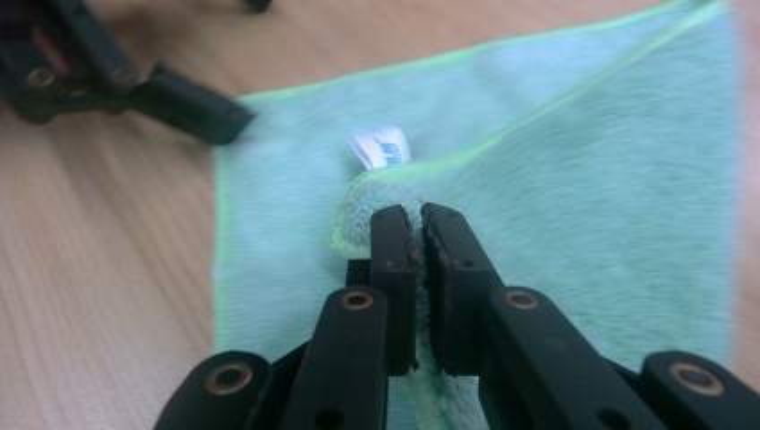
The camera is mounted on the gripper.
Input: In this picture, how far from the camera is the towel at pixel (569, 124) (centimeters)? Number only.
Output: 16.6
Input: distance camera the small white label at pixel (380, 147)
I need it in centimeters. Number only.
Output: 16.5
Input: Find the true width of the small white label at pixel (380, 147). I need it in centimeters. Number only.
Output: 2.2
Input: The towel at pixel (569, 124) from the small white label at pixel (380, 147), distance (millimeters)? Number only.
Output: 81
